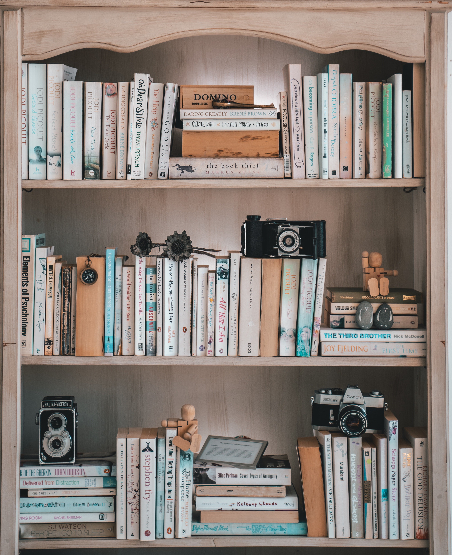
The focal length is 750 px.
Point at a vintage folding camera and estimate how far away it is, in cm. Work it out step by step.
Location: (283, 238)
Endpoints: (242, 236), (324, 240)
Apparent size = √((324 - 242)² + (240 - 236)²) = 82 px
Physical size ≈ 16.1 cm
Depth = focal length × physical size / apparent size = 750 × 16.1 / 82 = 147.3 cm
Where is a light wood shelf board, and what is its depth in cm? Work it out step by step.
Location: (224, 361)
Endpoints: (21, 361), (424, 361)
Apparent size = 424 - 21 = 403 px
Physical size ≈ 79.1 cm
Depth = focal length × physical size / apparent size = 750 × 79.1 / 403 = 147.2 cm
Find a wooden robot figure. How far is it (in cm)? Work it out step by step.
Location: (375, 274)
Endpoints: (366, 250), (384, 296)
Apparent size = √((384 - 366)² + (296 - 250)²) = 49 px
Physical size ≈ 10.0 cm
Depth = focal length × physical size / apparent size = 750 × 10.0 / 49 = 153.1 cm
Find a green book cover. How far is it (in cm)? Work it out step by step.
Location: (387, 130)
Endpoints: (387, 82), (387, 178)
Apparent size = 178 - 82 = 96 px
Physical size ≈ 18.6 cm
Depth = focal length × physical size / apparent size = 750 × 18.6 / 96 = 145.3 cm
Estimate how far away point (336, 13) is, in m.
1.43
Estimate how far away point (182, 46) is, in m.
1.67
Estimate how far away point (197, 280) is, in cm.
148.6
